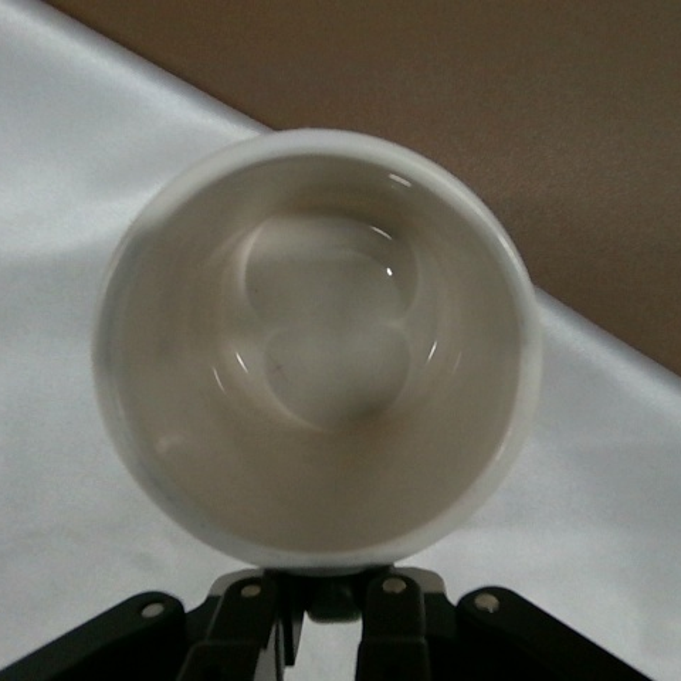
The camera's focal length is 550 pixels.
Could the gripper sweep through the whole left half of the photo and hit the part of the cloth at (654, 518)?
=> no
Would the cloth at (654, 518) appear on the right or left if this photo were shown unmirrored?
=> right
